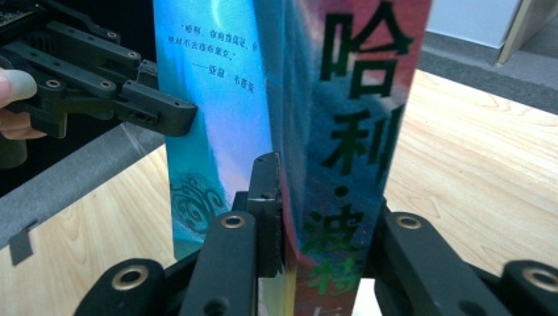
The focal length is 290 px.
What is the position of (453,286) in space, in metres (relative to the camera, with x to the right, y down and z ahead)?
(0.031, 0.023, 0.050)

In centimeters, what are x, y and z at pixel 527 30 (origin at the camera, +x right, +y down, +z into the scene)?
(106.0, -54.1, 121.2)

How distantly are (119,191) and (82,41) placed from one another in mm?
235

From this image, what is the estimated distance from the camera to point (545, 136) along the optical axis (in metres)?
0.288

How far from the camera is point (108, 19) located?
107.5 cm

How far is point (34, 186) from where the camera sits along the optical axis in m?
1.373

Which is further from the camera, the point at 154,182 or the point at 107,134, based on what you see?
the point at 107,134

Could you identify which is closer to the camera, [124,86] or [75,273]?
[124,86]

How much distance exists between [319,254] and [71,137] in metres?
1.662

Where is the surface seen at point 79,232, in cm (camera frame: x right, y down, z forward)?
(-22.9, 8.6, 32.8)

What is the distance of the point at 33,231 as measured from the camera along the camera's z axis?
34.3cm

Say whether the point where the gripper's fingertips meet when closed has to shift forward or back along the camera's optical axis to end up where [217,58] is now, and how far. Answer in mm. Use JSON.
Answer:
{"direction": "forward", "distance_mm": 37}

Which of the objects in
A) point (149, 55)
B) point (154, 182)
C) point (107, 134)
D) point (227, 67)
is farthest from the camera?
point (107, 134)

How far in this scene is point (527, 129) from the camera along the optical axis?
29.8cm

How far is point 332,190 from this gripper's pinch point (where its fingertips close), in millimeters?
58

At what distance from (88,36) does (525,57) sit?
1629 mm

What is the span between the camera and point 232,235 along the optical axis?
64 mm

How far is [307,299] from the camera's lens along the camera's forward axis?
0.073 metres

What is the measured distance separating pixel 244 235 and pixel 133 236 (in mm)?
295

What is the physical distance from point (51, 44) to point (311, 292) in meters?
0.199

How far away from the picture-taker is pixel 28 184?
138.6cm

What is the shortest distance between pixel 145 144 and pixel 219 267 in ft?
4.935

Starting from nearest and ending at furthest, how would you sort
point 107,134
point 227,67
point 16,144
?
point 227,67
point 16,144
point 107,134

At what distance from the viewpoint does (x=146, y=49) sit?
1230mm

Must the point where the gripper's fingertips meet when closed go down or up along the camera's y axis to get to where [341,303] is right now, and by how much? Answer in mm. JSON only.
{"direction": "down", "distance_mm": 33}

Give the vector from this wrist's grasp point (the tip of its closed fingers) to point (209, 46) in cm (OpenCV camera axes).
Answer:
(-4.5, -6.5, 3.7)

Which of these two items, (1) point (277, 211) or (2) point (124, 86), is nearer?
(1) point (277, 211)
